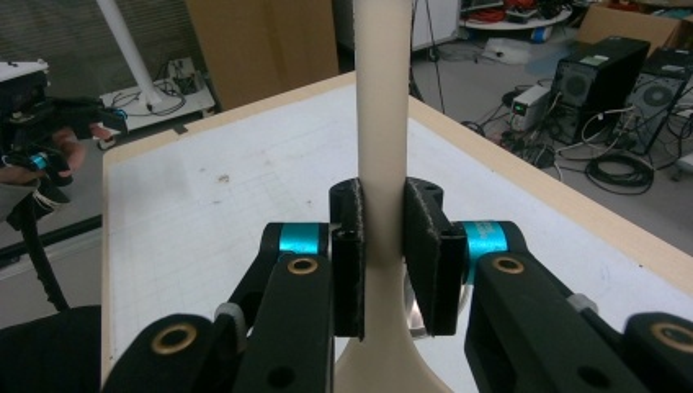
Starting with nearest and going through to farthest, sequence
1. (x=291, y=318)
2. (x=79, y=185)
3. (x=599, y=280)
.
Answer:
(x=291, y=318), (x=599, y=280), (x=79, y=185)

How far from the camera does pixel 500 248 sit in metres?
0.08

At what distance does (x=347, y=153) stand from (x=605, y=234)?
35.8 centimetres

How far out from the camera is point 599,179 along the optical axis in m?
1.40

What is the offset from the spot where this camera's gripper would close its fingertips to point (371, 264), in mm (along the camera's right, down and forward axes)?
(-1, 15, 1)

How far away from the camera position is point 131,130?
6.465ft

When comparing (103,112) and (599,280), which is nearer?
(599,280)

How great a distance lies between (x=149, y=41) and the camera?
2.30 metres

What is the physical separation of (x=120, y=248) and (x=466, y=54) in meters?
2.56

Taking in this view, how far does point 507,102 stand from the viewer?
6.269ft

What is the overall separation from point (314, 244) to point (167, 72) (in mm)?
2698

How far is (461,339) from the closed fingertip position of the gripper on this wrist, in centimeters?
26.3

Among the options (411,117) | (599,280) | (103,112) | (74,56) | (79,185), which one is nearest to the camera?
(599,280)

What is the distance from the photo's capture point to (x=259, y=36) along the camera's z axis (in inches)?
75.05

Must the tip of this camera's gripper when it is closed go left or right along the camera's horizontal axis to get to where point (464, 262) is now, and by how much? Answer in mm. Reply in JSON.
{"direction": "right", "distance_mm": 17}

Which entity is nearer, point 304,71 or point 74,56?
point 304,71

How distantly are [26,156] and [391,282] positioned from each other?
454 millimetres

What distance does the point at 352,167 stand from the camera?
0.54 meters

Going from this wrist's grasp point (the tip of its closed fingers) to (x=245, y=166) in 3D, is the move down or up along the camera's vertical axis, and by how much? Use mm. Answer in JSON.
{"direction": "up", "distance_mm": 54}

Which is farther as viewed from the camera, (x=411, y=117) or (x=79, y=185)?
(x=79, y=185)

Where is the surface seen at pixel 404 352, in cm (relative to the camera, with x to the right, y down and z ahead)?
(2.1, 5.8, 13.0)

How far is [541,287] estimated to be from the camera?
0.199 ft

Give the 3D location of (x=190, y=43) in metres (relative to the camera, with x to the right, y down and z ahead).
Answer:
(-1.061, -1.037, 2.406)

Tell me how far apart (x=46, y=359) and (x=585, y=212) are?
0.69 metres

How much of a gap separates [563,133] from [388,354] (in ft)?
5.75

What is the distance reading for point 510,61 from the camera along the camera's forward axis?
2330 millimetres

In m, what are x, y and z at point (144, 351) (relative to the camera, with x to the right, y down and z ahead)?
(-0.029, 0.022, 0.050)
